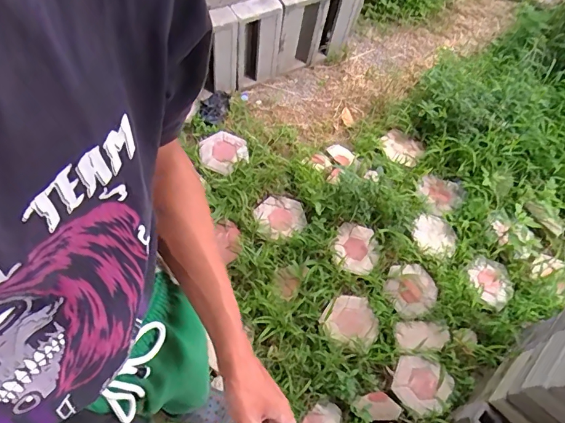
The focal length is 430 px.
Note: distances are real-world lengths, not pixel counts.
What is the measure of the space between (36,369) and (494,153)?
1.77 m

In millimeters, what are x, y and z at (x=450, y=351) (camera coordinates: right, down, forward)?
(576, 480, 1461)

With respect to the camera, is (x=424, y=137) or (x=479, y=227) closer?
(x=479, y=227)

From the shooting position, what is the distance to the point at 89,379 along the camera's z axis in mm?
362

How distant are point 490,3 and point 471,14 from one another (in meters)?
0.17

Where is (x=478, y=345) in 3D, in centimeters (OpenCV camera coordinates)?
(66.4, 45.3, 144.6)

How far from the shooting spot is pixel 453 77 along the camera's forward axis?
1799mm

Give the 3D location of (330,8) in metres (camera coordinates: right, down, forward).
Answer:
(0.203, -0.865, 1.831)

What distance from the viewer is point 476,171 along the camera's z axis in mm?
1700

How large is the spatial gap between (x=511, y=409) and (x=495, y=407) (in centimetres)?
5.3

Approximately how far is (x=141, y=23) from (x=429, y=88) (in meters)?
1.72

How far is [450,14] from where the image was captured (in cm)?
218.4

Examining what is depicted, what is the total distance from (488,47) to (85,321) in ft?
7.62

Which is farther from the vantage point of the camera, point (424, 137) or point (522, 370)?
point (424, 137)

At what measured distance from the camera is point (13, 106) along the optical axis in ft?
0.64

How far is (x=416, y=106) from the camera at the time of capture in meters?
1.77

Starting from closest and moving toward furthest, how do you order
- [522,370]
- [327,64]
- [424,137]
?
[522,370] → [424,137] → [327,64]

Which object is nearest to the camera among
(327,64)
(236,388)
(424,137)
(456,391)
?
(236,388)

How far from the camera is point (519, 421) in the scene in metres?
1.17

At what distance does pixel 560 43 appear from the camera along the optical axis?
192.0cm

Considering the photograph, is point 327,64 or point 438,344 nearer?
point 438,344

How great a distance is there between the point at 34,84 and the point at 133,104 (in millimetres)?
71

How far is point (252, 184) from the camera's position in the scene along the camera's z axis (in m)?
1.63
